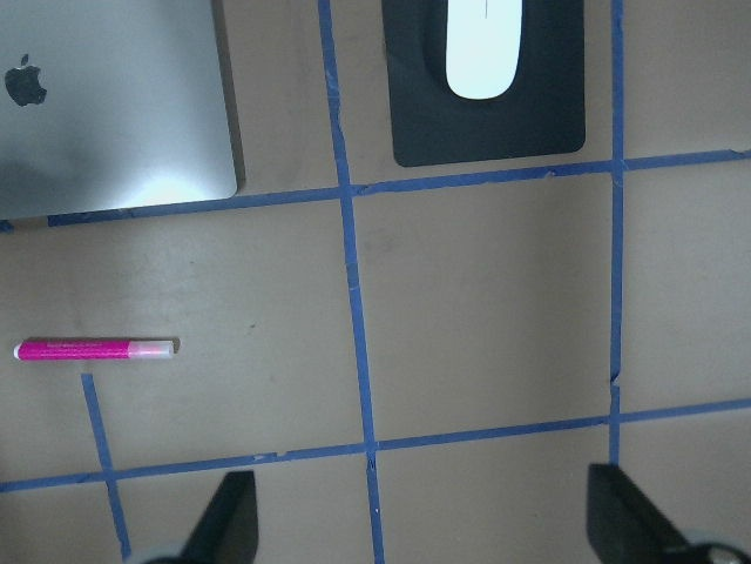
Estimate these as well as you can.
Alignment to the mouse at (x=484, y=28), two components please: lateral and vertical.
The end effector points straight at the mouse at (x=484, y=28) after shifting 6.9 centimetres right and 22.3 centimetres up.
Is the mouse at (x=484, y=28) beyond where the jaws end up after a 56 centimetres advance along their pointing direction?
No.
